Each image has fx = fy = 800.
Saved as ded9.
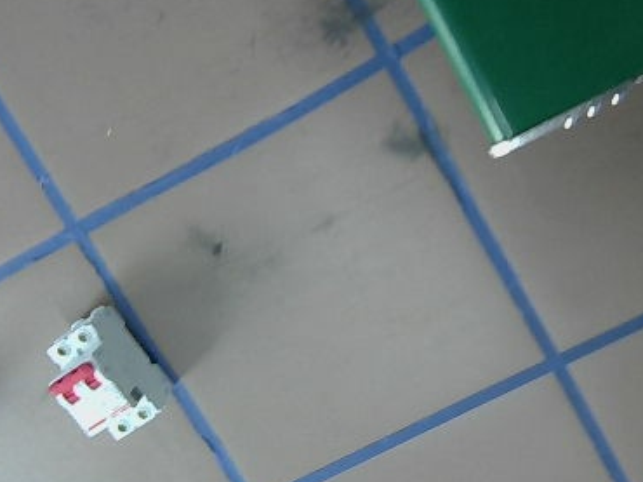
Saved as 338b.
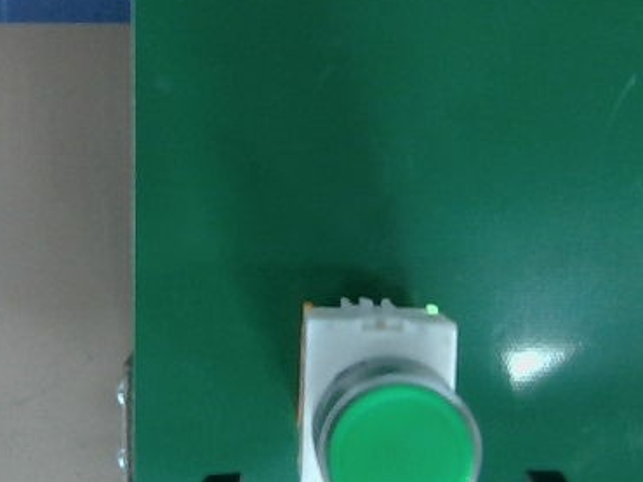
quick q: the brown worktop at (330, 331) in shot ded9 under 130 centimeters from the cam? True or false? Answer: True.
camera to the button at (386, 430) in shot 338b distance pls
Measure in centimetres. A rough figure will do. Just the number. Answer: 15
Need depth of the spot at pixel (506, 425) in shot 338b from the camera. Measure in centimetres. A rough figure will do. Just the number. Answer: 19
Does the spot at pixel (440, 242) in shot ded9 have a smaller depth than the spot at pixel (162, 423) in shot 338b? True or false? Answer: False.
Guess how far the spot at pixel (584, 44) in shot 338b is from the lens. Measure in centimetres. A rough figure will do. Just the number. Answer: 19
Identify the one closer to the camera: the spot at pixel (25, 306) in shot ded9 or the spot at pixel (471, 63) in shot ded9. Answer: spot at pixel (471, 63) in shot ded9
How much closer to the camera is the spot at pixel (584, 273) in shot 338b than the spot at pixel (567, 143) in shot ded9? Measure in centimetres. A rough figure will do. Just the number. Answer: 32
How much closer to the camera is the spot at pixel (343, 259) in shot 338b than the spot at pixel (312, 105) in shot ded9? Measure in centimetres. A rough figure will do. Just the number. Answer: 33
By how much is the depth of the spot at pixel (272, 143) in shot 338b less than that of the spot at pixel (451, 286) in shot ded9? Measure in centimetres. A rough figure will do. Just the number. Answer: 36
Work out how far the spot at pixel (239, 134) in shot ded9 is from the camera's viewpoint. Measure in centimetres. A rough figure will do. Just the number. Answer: 53
